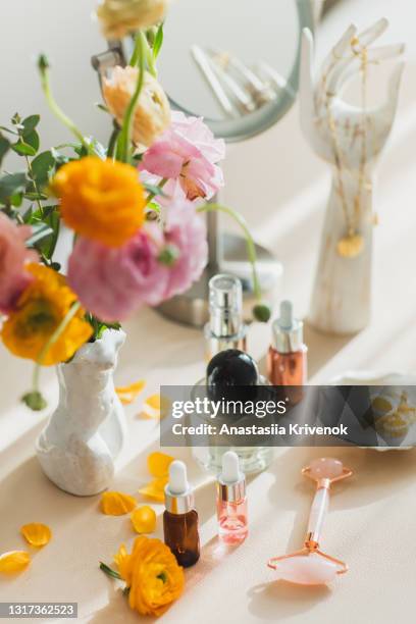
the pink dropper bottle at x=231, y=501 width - 0.02 m
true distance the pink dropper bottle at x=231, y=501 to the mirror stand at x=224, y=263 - 0.34 m
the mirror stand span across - 0.11 m
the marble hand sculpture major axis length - 0.25 m
